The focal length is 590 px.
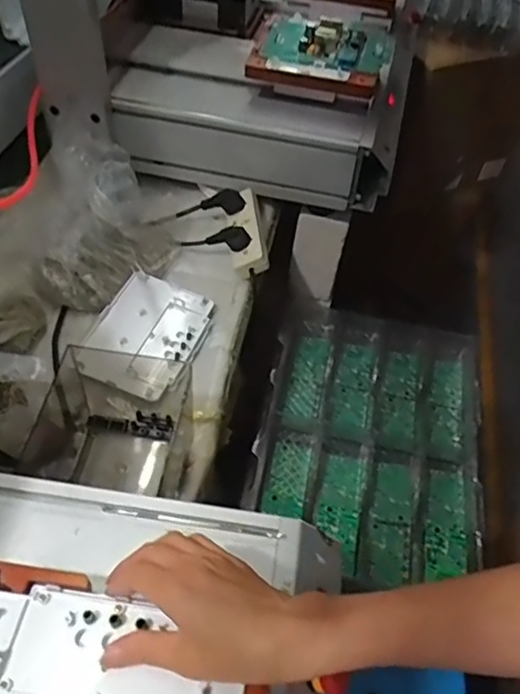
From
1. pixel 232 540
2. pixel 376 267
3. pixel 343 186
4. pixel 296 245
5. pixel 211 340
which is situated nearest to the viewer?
pixel 232 540

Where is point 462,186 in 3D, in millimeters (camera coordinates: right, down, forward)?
(540, -427, 1584)

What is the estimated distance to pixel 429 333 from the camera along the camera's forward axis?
1090mm

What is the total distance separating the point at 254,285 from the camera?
89.4 centimetres

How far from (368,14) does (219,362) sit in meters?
0.695

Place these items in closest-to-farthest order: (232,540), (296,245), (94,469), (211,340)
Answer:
(232,540) → (94,469) → (211,340) → (296,245)

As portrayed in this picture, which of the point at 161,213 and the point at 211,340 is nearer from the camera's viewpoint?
the point at 211,340

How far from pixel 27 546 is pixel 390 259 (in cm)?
170.6

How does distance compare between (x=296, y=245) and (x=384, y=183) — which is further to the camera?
(x=296, y=245)

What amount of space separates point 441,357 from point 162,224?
1.807 feet

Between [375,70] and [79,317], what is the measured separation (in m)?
0.555

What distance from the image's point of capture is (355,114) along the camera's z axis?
916mm

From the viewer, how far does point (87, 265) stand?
839 millimetres

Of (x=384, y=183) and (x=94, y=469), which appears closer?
(x=94, y=469)

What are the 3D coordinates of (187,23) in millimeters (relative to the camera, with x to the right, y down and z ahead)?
(-125, -556, 1032)

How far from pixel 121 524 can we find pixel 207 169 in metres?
0.633

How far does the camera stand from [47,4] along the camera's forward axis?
2.580ft

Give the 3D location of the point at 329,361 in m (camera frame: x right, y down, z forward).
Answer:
(0.124, 0.027, 1.057)

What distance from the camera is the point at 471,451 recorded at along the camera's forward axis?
37.76 inches

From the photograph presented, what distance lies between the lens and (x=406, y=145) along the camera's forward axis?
1.572 metres

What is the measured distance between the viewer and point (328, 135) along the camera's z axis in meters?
0.890

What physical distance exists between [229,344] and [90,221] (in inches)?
10.25

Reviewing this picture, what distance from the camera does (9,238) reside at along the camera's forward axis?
0.863 m
